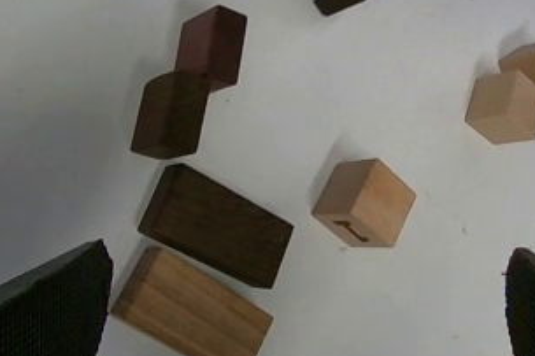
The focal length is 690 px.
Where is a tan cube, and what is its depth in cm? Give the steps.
Position in the image: (365, 202)
Opposite edges: (326, 184), (405, 223)
Size in pixels = sqrt((405 - 326)^2 + (223 - 184)^2) = 88 px
Physical size: about 4.0 cm
Depth = focal length * physical size / size in pixels = 690 * 4.0 / 88 = 31.4 cm
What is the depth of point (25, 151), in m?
0.24
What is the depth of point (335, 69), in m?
0.33
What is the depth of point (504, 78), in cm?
38.5
